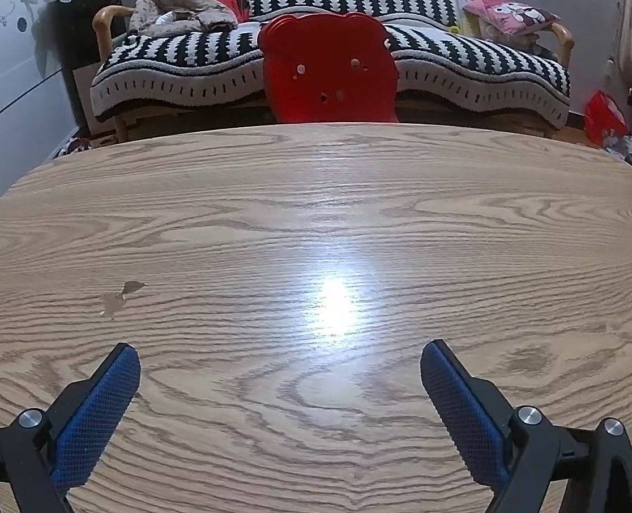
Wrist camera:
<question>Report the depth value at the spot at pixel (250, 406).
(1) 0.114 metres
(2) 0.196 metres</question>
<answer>(2) 0.196 metres</answer>
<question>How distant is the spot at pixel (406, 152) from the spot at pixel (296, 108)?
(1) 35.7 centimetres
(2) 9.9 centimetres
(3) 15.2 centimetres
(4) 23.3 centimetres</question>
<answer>(1) 35.7 centimetres</answer>
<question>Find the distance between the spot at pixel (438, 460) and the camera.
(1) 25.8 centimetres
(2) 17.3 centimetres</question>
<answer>(2) 17.3 centimetres</answer>
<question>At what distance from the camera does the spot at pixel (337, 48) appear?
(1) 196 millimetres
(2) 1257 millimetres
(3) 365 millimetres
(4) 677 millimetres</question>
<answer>(4) 677 millimetres</answer>
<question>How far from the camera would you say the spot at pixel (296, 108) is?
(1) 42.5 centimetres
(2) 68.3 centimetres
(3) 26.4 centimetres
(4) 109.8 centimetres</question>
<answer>(2) 68.3 centimetres</answer>
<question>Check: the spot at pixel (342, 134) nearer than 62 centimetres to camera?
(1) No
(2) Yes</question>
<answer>(2) Yes</answer>
